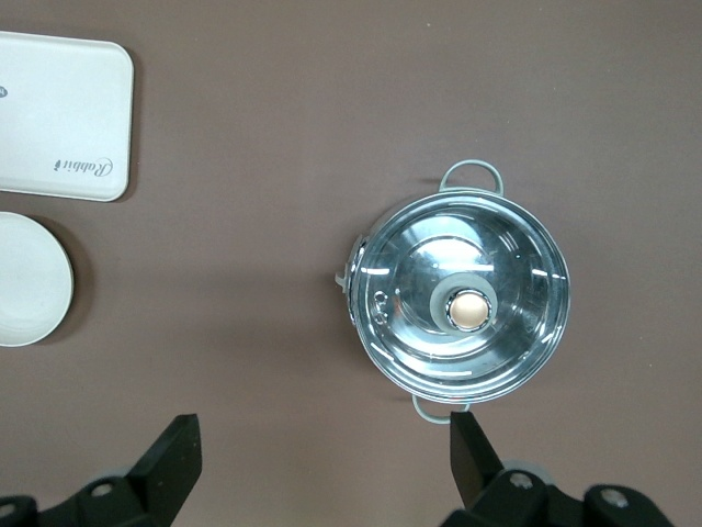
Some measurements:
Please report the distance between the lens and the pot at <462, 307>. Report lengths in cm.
Roughly 42.1 centimeters
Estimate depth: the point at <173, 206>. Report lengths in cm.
Roughly 61.2 centimeters
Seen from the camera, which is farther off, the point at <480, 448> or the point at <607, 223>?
The point at <607, 223>
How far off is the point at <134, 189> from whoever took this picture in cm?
Roughly 61.3 centimeters
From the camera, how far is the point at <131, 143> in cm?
Roughly 60.6 centimeters
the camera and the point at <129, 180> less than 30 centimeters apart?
No
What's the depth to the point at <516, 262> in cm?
Roughly 52.5 centimeters
